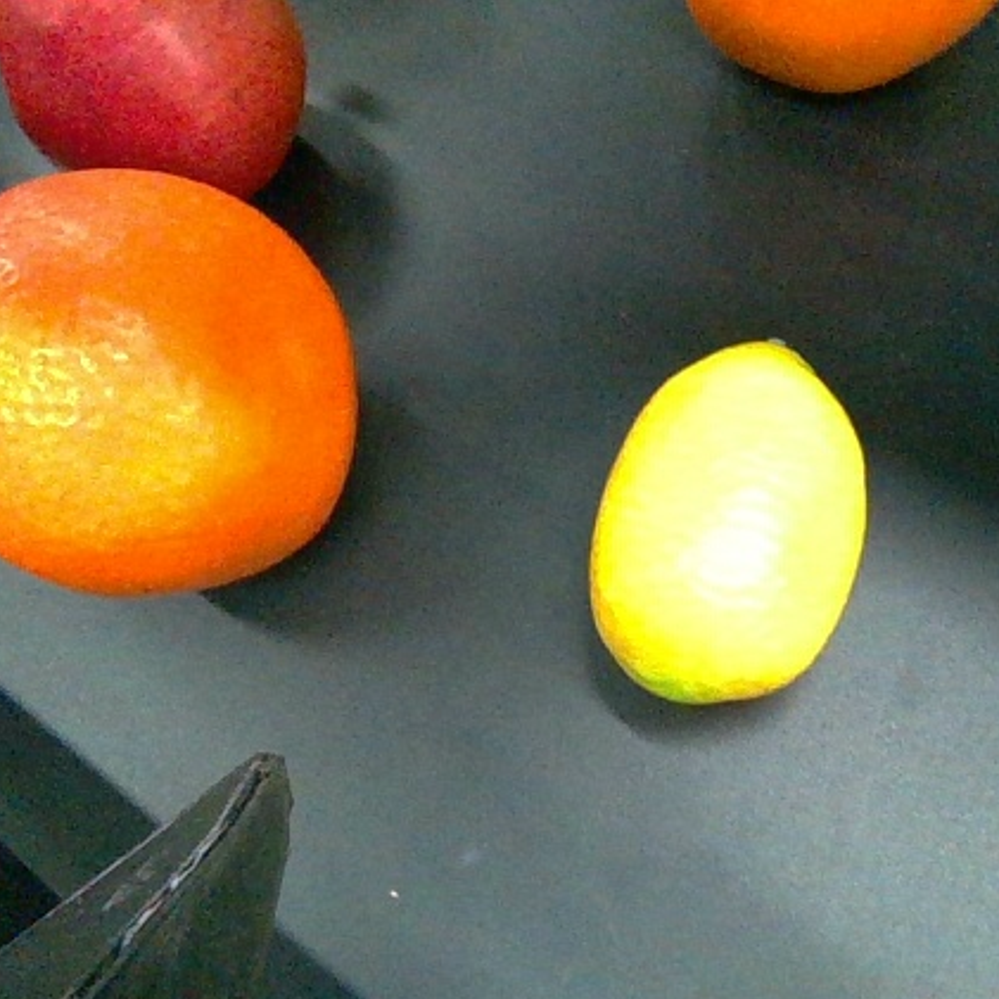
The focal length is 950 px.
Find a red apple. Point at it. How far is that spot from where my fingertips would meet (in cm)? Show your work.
Where the fingertips would meet: pixel (661, 791), depth ≈ 10.0 cm
Red apple: pixel (150, 79), depth ≈ 23.3 cm
Forward = object depth - fingertip depth = 23.3 - 10.0 = 13.3 cm
Right of the fingertips ≈ -11.6 cm
Down from the fingertips ≈ -14.7 cm
Straight-line distance = √(forward² + right² + down²) = √(13.3² + (-11.6)² + (-14.7)²) = 23.0 cm
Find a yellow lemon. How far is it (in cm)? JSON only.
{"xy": [729, 527], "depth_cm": 18.0}
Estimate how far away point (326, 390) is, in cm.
20.7
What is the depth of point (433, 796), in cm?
22.0
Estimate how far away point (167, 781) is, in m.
0.230
